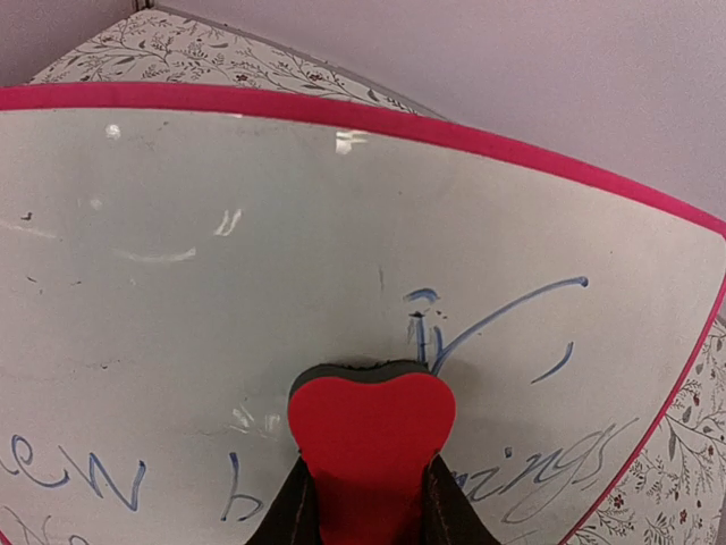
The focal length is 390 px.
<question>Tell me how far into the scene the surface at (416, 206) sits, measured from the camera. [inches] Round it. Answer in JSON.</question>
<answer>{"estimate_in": 3}</answer>
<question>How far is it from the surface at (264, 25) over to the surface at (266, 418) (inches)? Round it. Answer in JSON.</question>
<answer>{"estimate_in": 22}</answer>
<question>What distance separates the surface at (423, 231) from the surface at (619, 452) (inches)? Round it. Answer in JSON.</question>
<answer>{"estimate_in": 6}</answer>
